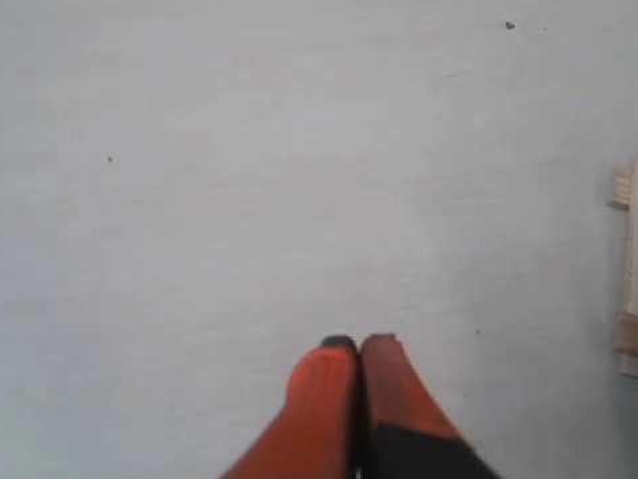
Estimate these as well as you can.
> in the picture how much farther away the point at [180, 170] is than the point at [382, 356]
7.9 inches
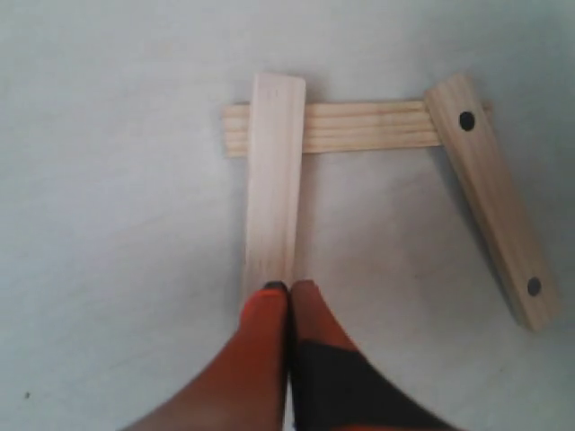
> in the picture how much farther away the point at [532, 338] is than the point at [87, 365]
2.0 inches
